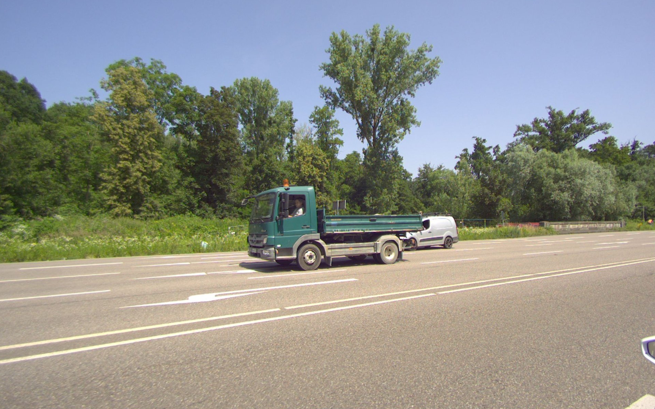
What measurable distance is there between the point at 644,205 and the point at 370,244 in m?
76.0

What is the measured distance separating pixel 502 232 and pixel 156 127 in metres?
33.2

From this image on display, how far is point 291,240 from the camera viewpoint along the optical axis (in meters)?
10.0

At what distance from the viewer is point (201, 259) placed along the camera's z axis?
13123mm

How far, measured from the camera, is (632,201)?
61907 millimetres

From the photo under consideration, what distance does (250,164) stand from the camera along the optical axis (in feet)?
159

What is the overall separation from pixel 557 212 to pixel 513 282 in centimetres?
5472

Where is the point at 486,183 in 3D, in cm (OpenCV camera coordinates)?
(2012, -253, 4266)

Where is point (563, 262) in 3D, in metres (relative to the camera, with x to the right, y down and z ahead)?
(7.34, 1.73, 10.42)

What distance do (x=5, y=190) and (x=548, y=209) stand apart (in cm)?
6645

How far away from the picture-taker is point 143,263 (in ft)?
40.0

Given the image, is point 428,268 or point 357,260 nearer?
point 428,268

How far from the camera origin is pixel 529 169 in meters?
54.8

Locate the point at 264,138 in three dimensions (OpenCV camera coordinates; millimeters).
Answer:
(-14949, -15006, 79892)

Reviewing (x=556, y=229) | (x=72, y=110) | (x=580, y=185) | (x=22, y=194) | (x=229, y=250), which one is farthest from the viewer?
(x=72, y=110)

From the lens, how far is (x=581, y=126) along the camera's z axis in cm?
7883

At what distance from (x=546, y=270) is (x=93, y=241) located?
18.6m

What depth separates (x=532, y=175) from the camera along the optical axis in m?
54.5

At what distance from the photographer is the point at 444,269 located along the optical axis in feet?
30.0

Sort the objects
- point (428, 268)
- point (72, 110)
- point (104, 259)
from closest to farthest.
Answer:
point (428, 268)
point (104, 259)
point (72, 110)

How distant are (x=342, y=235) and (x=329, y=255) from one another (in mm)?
1860

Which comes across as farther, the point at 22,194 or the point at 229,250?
the point at 22,194

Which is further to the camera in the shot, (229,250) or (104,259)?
(229,250)
